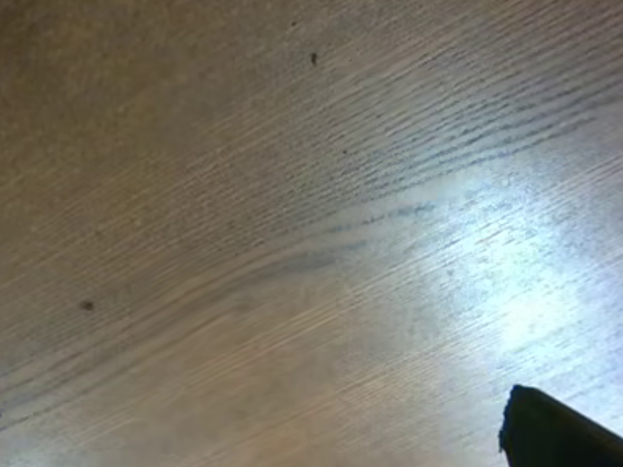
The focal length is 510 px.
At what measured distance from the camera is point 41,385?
0.232 m

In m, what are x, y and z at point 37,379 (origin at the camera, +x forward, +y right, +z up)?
(0.230, -0.132, -0.071)

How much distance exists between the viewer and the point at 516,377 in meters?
0.297

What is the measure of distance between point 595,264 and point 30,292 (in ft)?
0.889

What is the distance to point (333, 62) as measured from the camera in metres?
0.205

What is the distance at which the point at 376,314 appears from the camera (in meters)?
0.259

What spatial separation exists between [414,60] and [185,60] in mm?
91

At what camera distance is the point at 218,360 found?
249mm

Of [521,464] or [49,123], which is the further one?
[49,123]

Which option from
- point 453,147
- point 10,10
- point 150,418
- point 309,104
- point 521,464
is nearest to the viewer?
point 521,464

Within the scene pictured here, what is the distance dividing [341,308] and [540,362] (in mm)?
120

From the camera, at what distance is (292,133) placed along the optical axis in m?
0.213

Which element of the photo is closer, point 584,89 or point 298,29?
point 298,29

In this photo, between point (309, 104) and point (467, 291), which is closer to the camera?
point (309, 104)

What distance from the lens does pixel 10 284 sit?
20.8cm

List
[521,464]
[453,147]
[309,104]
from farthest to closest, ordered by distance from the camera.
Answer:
1. [453,147]
2. [309,104]
3. [521,464]

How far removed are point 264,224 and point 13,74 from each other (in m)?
0.117

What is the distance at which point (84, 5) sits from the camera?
6.86 inches

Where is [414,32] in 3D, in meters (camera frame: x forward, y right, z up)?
(0.209, 0.039, 0.079)

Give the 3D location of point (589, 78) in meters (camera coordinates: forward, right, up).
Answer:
(0.235, 0.115, 0.066)

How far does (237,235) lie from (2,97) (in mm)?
110

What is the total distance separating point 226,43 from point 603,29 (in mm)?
154

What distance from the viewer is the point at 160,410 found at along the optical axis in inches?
9.97
